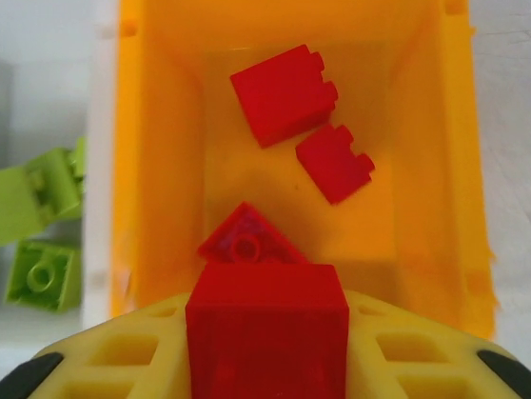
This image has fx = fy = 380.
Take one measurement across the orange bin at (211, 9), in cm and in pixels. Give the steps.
True size ≈ 12.0 cm
Edge pixels: (117, 139), (477, 139)
Apparent size = 477 − 117 = 360 px
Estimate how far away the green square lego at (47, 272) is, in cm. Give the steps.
True size ≈ 3.3 cm
Edge pixels: (41, 307), (53, 242)
Apparent size = √((53 − 41)² + (307 − 242)²) = 66 px
Depth = focal length × true size ÷ apparent size = 380 × 3.3 ÷ 66 = 19.0 cm
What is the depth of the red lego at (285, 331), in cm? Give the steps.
True size ≈ 2.9 cm
Edge pixels: (186, 331), (347, 331)
Apparent size = 347 − 186 = 161 px
Depth = focal length × true size ÷ apparent size = 380 × 2.9 ÷ 161 = 6.8 cm
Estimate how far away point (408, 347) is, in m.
0.07
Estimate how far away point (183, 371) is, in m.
0.06
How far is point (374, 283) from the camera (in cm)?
18.8
